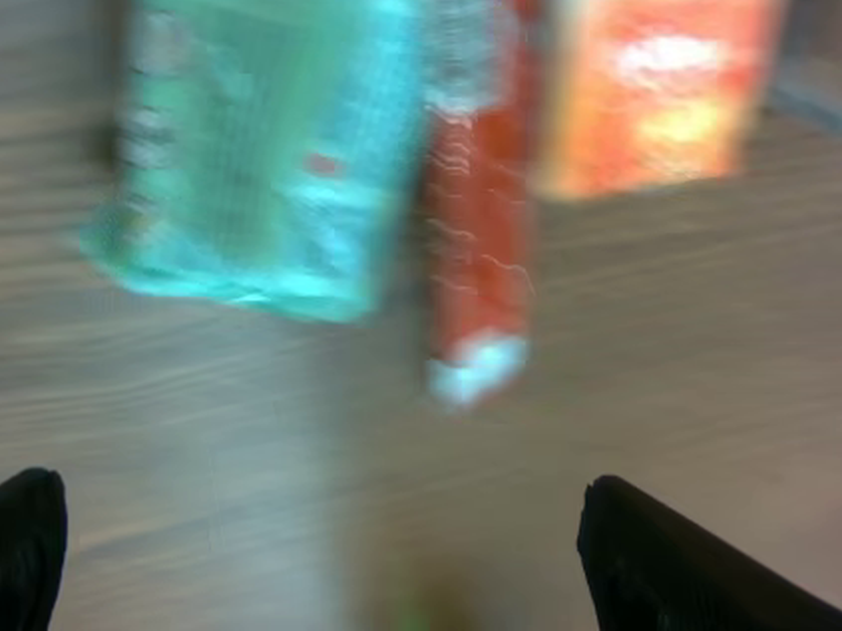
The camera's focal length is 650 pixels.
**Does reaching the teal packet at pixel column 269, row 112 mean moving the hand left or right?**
left

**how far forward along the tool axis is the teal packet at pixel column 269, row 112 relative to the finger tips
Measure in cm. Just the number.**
7.0

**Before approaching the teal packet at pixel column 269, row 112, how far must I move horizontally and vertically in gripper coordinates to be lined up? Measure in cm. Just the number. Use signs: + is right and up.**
[-1.3, 4.4]

